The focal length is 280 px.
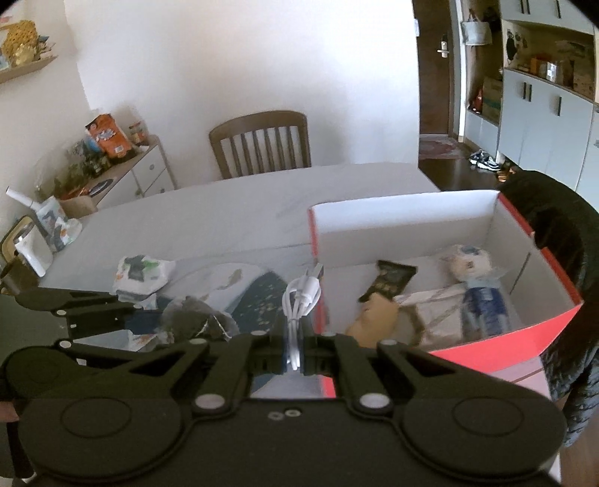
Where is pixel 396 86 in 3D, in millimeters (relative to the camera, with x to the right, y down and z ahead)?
(466, -775, 1041)

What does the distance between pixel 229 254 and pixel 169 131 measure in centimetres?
106.1

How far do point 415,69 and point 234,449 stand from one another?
1.40 m

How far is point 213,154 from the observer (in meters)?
1.27

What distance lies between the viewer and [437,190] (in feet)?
1.70

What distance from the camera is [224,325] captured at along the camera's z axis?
17.8 cm

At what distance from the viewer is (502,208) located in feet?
0.98

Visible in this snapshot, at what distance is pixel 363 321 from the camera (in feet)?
0.91

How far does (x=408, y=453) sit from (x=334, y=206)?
1.032 ft

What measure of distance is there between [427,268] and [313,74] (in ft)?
3.44

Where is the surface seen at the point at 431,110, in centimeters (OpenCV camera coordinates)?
(150.6, -160.4, 250.6)

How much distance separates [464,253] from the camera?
308mm

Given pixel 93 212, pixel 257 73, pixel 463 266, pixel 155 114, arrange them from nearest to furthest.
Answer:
pixel 463 266 → pixel 93 212 → pixel 257 73 → pixel 155 114

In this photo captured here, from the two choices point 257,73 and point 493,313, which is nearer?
point 493,313

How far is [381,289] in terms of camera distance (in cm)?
32.4

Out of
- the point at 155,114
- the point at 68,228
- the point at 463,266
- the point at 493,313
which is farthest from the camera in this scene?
the point at 155,114

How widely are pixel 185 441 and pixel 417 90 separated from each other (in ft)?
4.65

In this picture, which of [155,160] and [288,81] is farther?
[155,160]

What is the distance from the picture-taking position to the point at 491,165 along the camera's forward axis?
77.73 inches

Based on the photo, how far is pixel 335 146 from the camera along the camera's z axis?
126.3 cm

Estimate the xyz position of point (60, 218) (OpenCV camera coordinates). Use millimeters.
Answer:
(-722, -115, 625)

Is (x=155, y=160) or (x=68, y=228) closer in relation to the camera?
(x=68, y=228)

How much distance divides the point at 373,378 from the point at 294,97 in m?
1.27
